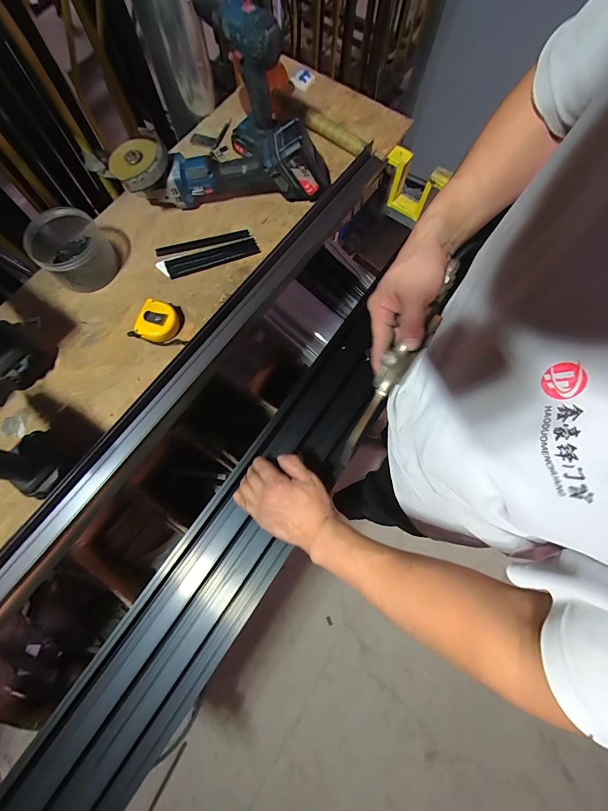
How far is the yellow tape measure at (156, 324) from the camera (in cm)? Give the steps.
Edges: (137, 316), (181, 330)
Actual size ≈ 7.8 cm
Size in pixels = √((181 - 137)² + (330 - 316)²) = 46 px
Focal length ≈ 330 px
Distance = focal length · actual size / size in pixels = 330 · 7.8 / 46 = 56.0 cm
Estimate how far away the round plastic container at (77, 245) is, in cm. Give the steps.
Edges: (37, 215), (107, 285)
Actual size ≈ 17.0 cm
Size in pixels = √((107 - 37)² + (285 - 215)²) = 99 px
Distance = focal length · actual size / size in pixels = 330 · 17.0 / 99 = 56.7 cm
